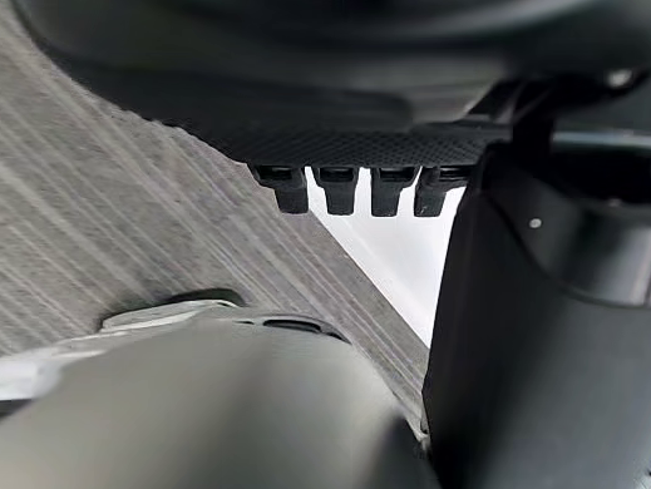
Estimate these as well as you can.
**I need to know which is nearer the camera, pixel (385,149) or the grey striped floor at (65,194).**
pixel (385,149)

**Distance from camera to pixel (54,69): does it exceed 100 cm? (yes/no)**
No

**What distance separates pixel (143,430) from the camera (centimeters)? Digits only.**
6.9

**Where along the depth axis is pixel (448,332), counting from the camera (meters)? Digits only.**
0.058

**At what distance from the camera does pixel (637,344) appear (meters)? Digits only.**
0.039

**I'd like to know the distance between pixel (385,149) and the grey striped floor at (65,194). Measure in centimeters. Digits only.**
59.9

